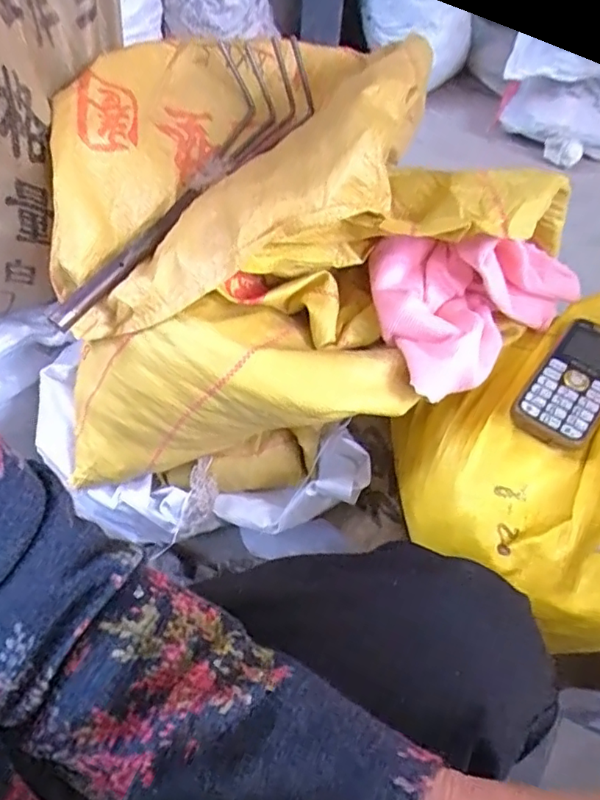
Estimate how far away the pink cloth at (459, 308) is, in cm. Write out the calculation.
Endpoints: (370, 293), (580, 293)
Real span ≈ 17.2 cm
Apparent span = 580 - 370 = 210 px
Focal length ≈ 570 px
Distance = focal length · real span / apparent span = 570 · 17.2 / 210 = 46.7 cm
